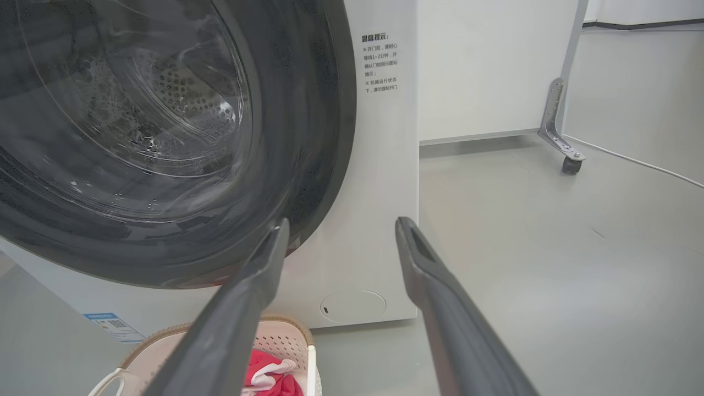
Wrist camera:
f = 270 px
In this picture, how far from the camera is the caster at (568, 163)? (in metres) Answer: roughly 0.833 m
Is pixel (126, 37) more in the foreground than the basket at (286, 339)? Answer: yep
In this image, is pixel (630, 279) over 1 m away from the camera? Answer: nope
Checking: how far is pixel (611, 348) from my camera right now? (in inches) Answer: roughly 17.8 in
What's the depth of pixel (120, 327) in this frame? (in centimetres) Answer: roughly 49.4 cm
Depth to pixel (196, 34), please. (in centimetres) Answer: roughly 25.6 cm
